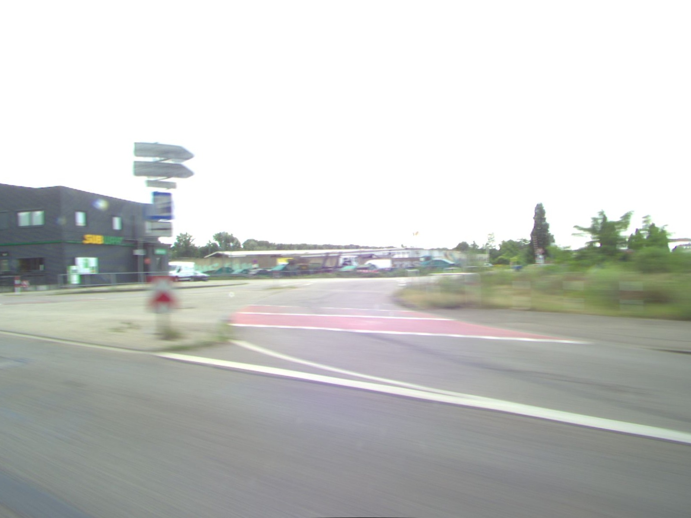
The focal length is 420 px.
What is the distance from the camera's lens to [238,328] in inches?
414

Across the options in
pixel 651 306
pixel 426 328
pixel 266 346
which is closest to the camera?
pixel 266 346

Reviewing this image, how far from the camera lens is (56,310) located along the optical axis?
15818 millimetres

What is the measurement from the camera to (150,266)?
3945 cm

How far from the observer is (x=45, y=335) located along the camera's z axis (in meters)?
9.56

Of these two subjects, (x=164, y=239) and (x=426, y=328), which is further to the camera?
(x=164, y=239)

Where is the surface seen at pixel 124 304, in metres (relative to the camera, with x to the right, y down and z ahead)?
(-9.10, 1.81, 17.85)

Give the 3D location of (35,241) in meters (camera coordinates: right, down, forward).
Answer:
(-23.34, -1.26, 33.07)

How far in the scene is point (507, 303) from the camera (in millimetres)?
12964

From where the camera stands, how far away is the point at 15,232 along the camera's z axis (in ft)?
110

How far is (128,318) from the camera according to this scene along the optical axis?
42.7ft

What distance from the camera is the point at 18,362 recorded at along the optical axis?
23.3ft

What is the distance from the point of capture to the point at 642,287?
13237mm

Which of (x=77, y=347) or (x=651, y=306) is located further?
(x=651, y=306)

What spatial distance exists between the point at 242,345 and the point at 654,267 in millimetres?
31591

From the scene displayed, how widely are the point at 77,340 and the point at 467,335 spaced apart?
8054 mm

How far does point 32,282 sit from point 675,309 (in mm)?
35119

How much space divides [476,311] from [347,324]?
447 centimetres

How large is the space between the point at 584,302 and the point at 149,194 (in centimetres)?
1225

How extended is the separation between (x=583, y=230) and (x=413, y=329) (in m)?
35.3

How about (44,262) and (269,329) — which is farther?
(44,262)

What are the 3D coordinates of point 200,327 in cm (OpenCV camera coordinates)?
(-361, 165, 1070)

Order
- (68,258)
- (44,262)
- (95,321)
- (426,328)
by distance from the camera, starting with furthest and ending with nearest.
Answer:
(44,262), (68,258), (95,321), (426,328)
